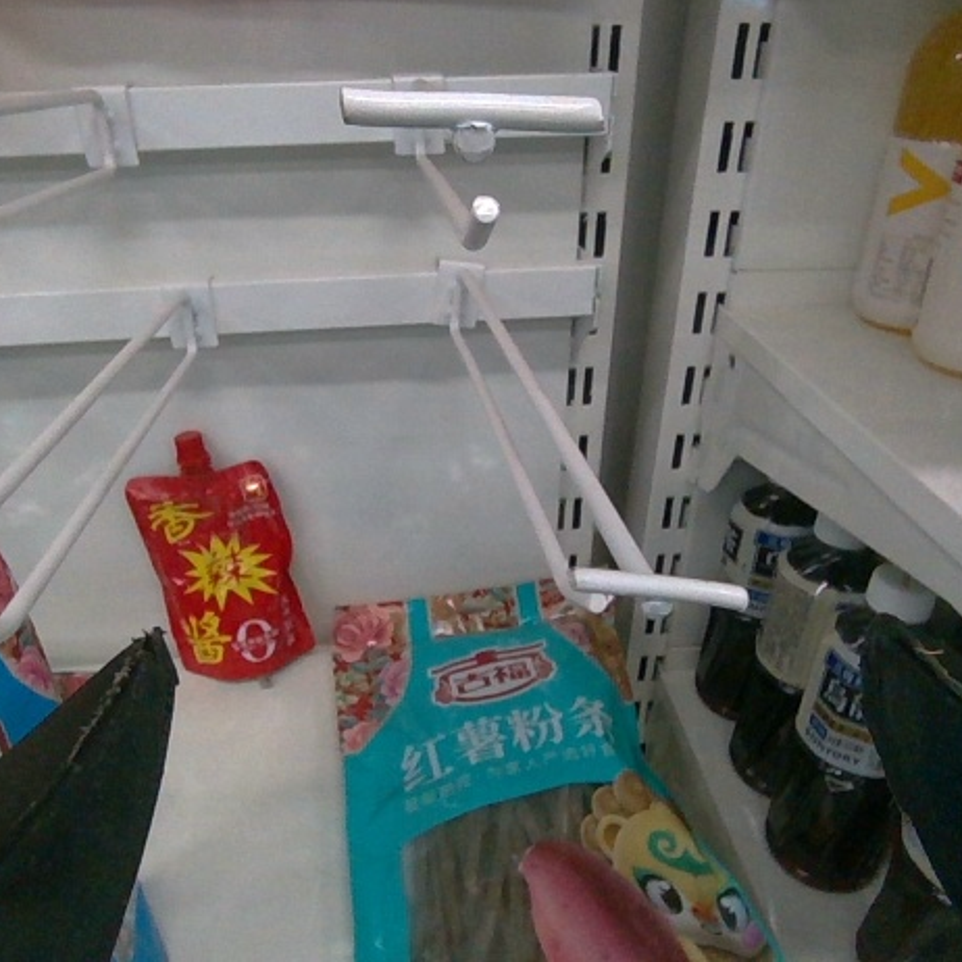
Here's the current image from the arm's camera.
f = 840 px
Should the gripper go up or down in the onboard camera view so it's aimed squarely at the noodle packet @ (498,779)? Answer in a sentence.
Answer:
The answer is down.
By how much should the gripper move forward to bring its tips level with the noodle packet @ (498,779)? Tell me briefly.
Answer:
Approx. 225 millimetres.
